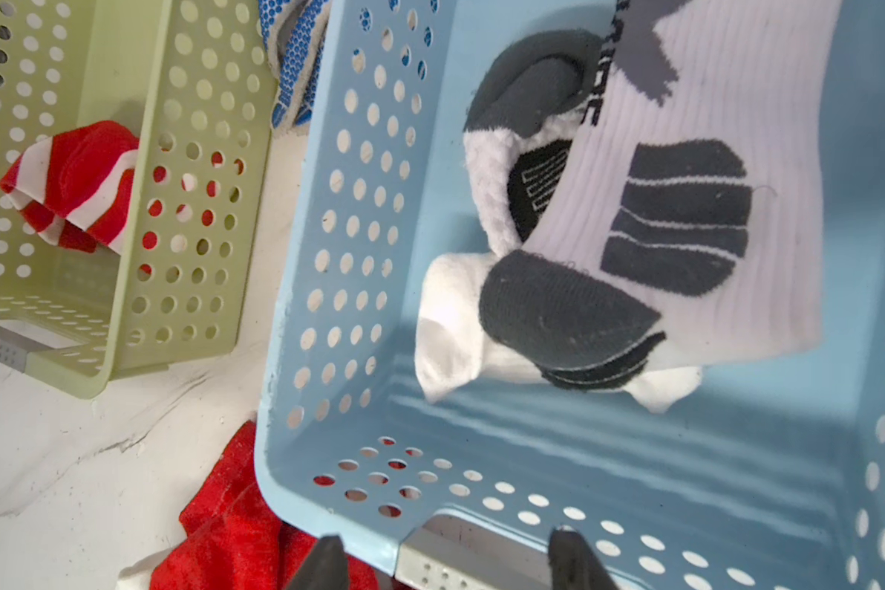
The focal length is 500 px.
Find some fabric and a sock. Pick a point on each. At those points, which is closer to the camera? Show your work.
Fabric: at (68, 182), depth ≈ 31.0 cm
Sock: at (677, 238), depth ≈ 15.9 cm
Depths: 15.9 < 31.0
Closer to the camera: sock
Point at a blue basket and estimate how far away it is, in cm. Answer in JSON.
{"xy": [825, 516], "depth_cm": 18.7}
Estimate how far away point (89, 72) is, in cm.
37.6
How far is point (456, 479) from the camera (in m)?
0.21
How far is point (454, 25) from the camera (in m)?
0.25
